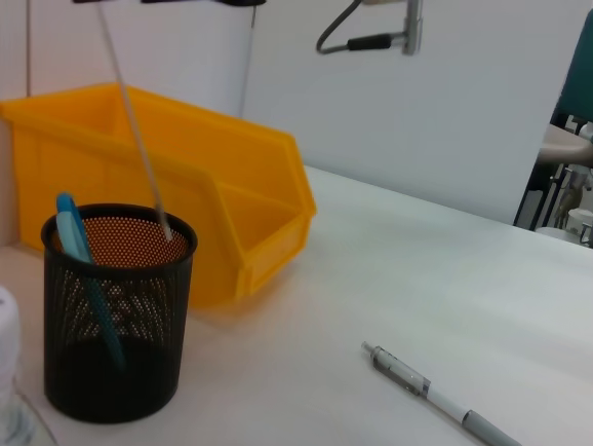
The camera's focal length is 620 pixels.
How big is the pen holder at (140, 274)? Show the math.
Physical span ≈ 12.7 cm
Opposite edges: (119, 205), (119, 421)
Span in the image = 421 − 205 = 216 px
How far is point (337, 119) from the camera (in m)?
0.85
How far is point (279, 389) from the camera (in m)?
0.42
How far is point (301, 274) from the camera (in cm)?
57.1
